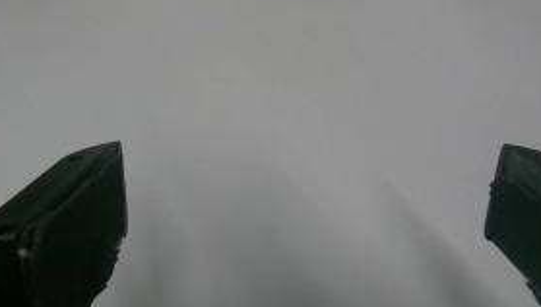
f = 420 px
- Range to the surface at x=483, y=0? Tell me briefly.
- About 0.273 m from the camera.
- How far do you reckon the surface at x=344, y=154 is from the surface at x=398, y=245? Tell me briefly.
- Looks like 0.042 m.
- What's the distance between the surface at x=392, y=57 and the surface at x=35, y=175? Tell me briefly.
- About 0.171 m, straight-line.
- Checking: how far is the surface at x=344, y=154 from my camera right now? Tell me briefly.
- The surface at x=344, y=154 sits about 0.170 m away.
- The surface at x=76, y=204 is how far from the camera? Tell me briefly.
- Close to 0.070 m.
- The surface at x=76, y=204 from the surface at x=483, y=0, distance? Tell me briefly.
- Looks like 0.287 m.
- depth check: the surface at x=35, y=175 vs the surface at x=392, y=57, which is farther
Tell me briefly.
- I'd go with the surface at x=392, y=57.
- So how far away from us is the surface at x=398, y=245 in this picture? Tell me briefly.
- The depth is 0.147 m.
